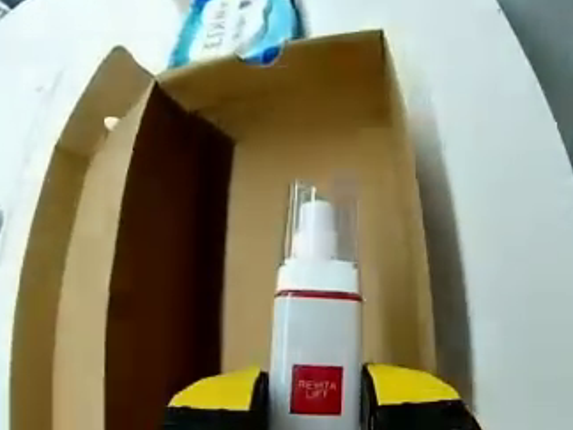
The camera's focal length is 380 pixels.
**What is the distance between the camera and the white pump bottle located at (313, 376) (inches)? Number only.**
4.0

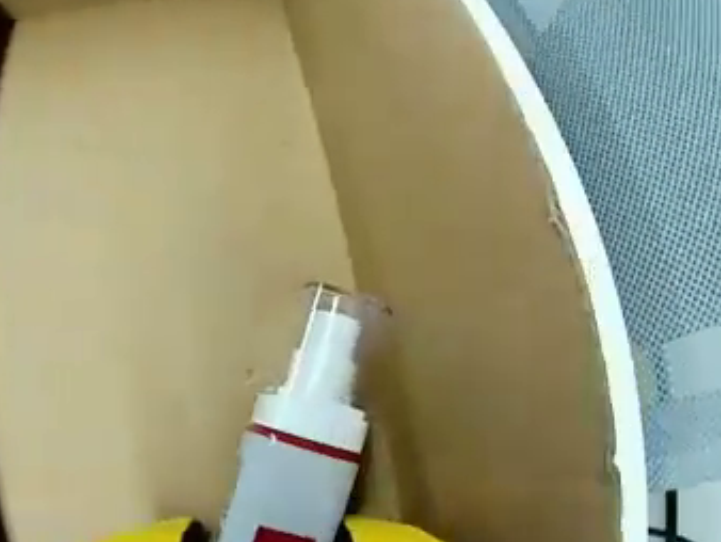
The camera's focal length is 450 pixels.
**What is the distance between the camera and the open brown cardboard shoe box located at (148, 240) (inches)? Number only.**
5.1

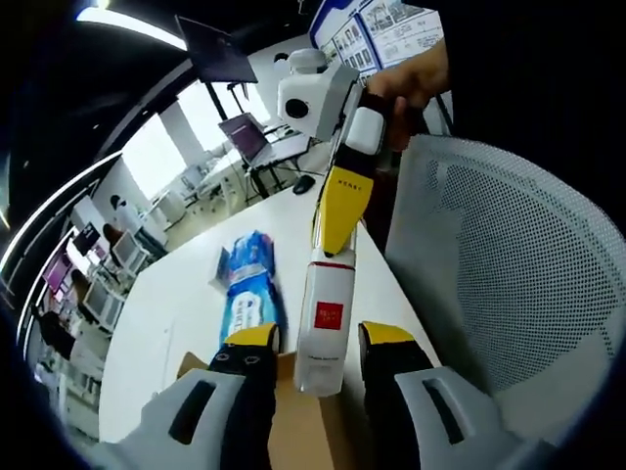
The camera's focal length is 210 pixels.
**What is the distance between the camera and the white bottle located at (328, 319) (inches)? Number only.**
4.1

